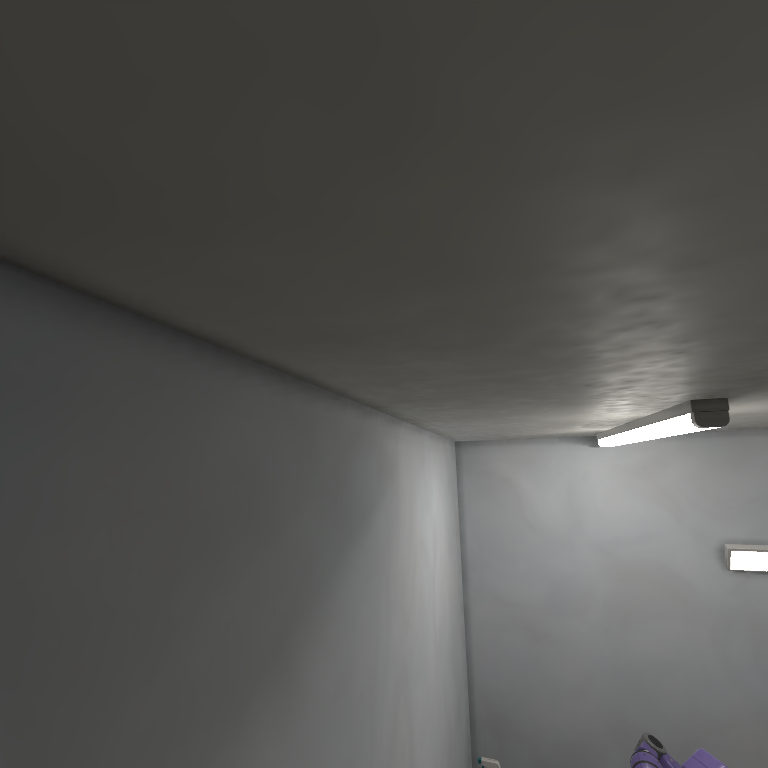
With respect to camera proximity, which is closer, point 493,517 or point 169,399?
point 169,399

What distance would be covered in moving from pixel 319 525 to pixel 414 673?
808 millimetres

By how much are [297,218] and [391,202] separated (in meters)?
0.054

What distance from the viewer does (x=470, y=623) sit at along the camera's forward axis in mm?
2338

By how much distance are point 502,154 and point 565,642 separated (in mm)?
2592

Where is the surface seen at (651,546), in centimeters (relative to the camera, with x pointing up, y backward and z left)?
(-80.4, -217.3, -132.4)

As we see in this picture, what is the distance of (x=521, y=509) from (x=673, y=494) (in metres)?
0.734

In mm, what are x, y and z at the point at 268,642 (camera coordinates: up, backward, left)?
(-321, -545, 143)

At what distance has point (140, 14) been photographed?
5.26 inches

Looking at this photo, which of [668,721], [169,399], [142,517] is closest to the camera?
[142,517]

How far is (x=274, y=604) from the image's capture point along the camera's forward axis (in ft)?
1.854

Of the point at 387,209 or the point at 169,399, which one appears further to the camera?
the point at 169,399

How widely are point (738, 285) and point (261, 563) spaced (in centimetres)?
56.4

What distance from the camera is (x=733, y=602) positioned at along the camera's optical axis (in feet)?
6.709

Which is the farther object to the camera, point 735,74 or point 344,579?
point 344,579

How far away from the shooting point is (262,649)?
532 mm

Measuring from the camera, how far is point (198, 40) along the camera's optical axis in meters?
0.142

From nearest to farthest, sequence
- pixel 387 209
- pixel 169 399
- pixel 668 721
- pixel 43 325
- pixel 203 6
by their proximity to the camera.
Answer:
pixel 203 6 < pixel 387 209 < pixel 43 325 < pixel 169 399 < pixel 668 721

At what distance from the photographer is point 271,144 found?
0.188 m

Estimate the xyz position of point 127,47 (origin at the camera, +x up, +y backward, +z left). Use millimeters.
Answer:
(110, -144, 84)

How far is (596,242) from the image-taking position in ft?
0.914

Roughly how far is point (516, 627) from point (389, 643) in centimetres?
156.0

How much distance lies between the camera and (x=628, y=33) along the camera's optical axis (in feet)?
0.469
